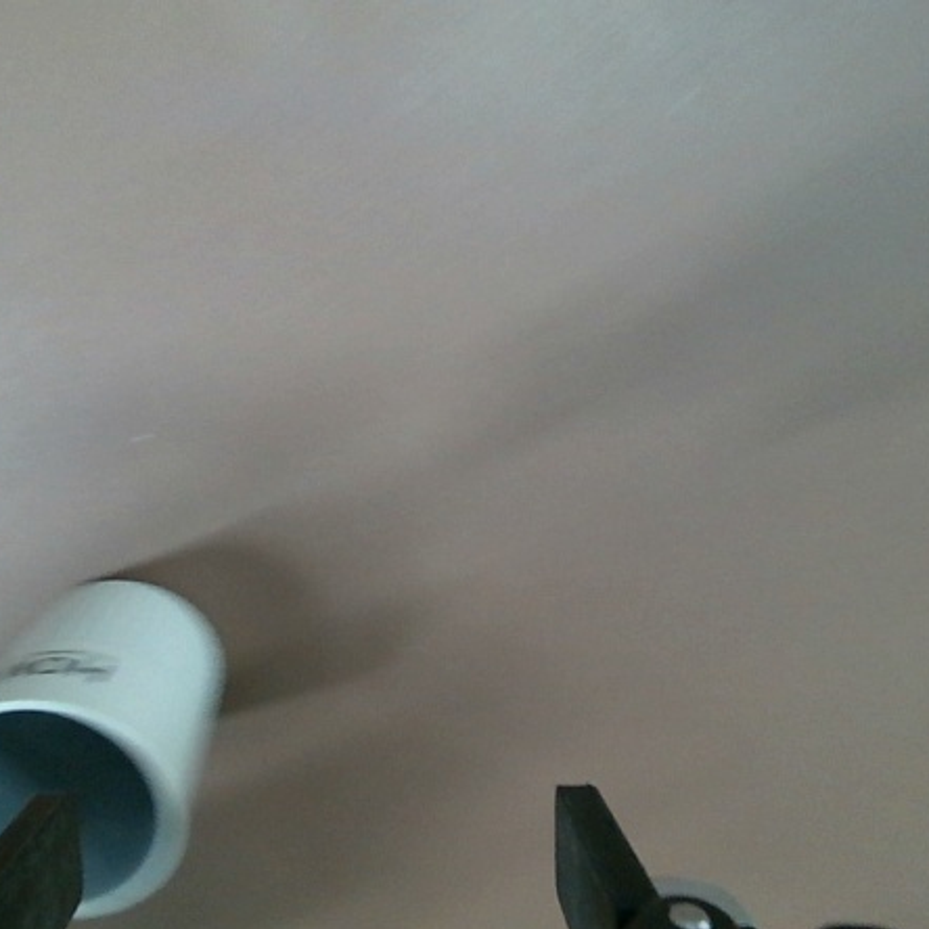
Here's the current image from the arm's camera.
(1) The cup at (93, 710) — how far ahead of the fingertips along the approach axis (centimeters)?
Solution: The cup at (93, 710) is 4.7 centimeters ahead.
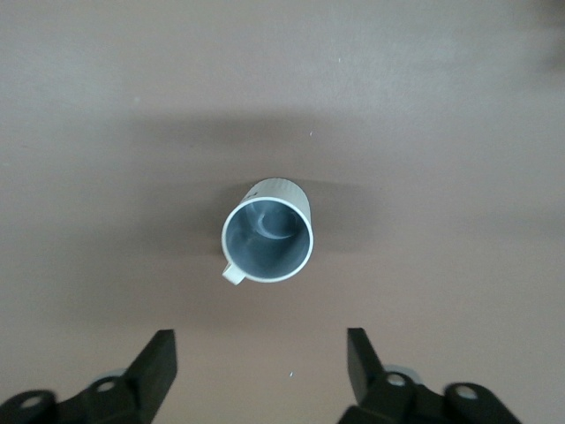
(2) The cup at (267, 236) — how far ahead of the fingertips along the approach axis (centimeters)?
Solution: The cup at (267, 236) is 25.1 centimeters ahead.
